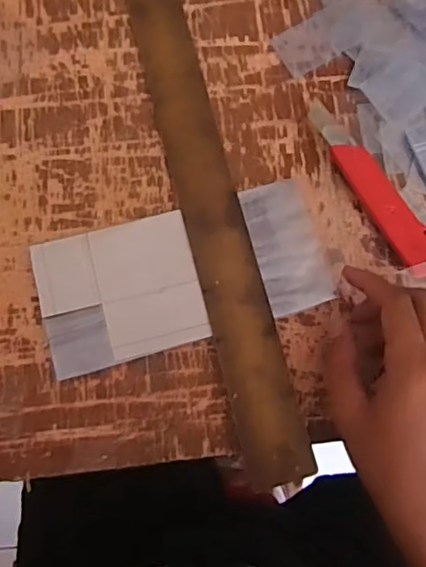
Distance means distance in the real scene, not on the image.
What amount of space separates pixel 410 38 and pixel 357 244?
0.19m

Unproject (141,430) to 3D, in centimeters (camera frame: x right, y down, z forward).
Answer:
(-5.3, 10.9, 41.1)

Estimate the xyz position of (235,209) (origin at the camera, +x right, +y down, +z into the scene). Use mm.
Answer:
(18, -59, 439)

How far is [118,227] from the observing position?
0.44 metres

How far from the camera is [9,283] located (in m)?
0.43

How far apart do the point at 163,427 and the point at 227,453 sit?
51mm

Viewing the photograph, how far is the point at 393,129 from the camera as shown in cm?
45.0

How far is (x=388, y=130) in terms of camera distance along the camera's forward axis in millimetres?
451

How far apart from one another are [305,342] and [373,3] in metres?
0.31

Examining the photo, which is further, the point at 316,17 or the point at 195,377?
the point at 316,17

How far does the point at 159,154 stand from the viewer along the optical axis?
0.46 metres

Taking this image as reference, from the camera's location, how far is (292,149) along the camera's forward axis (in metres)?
0.46

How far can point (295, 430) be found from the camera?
399 millimetres

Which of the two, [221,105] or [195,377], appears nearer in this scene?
[195,377]

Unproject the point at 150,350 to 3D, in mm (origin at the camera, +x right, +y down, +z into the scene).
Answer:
(-47, 51, 416)

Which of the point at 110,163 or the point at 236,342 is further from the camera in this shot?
the point at 110,163

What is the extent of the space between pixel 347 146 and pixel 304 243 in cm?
8.4

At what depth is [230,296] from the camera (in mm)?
418

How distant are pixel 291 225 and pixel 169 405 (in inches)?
6.70

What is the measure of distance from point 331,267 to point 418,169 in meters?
0.11

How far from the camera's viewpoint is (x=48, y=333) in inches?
16.64
